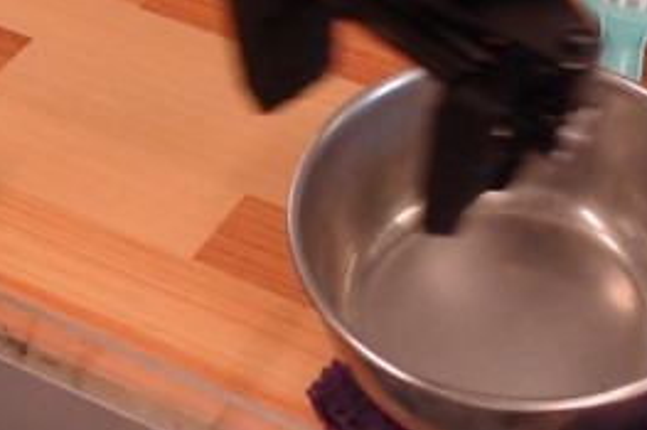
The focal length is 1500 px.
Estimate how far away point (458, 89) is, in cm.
31.0
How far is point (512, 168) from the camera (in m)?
0.350
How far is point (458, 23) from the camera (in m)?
0.325
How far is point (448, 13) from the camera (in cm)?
32.7
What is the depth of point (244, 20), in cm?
34.8
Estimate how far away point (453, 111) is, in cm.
31.5
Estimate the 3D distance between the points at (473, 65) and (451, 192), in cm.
3.2
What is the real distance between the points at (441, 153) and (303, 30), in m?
0.058
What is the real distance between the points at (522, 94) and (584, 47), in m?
0.020
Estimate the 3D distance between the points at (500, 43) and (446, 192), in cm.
4.0
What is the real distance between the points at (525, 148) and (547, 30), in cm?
5.0
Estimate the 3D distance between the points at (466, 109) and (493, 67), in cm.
1.0
